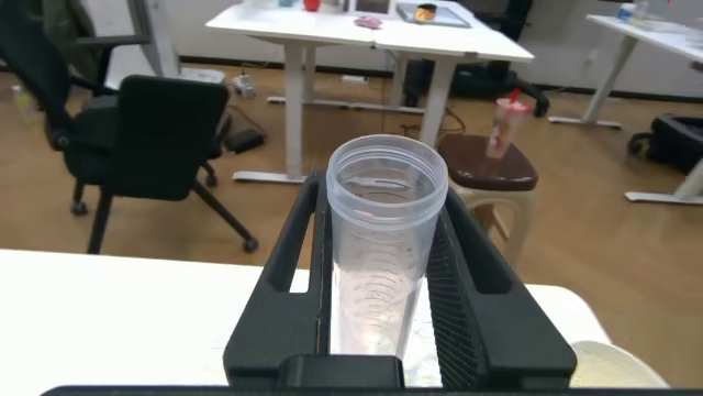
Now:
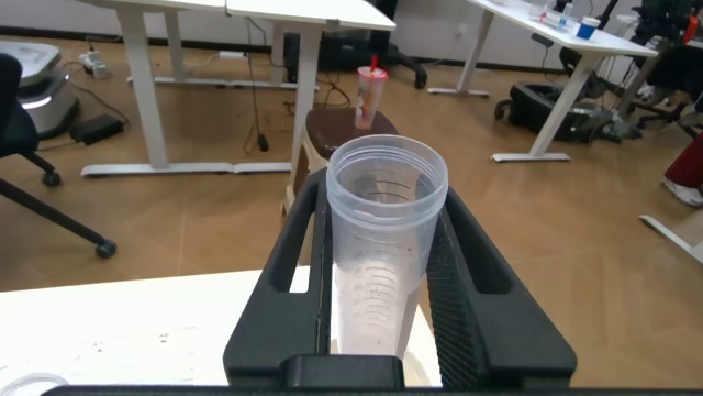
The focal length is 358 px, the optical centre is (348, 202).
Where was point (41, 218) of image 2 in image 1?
[203, 212]
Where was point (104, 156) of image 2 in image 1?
[249, 164]
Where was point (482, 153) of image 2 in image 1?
[612, 190]
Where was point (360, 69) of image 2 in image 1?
[499, 101]
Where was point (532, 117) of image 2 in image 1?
[680, 154]
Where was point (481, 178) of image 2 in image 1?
[611, 217]
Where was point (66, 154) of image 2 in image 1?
[221, 160]
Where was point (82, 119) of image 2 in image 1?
[234, 132]
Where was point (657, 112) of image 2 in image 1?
out of view
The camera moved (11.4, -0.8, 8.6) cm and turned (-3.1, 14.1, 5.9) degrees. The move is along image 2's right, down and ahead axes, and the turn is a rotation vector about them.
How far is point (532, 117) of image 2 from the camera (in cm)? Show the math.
In image 1: (680, 154)
Lens distortion: small
Without the rotation = (680, 154) rotated by (3.1, -14.1, -5.9) degrees = (541, 119)
Shift in x = 541 - 532 = 9 px, too small to triangulate
Estimated depth: about 240.6 cm
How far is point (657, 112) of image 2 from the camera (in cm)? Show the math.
In image 1: out of view, so can't triangulate
Estimated depth: about 295.6 cm
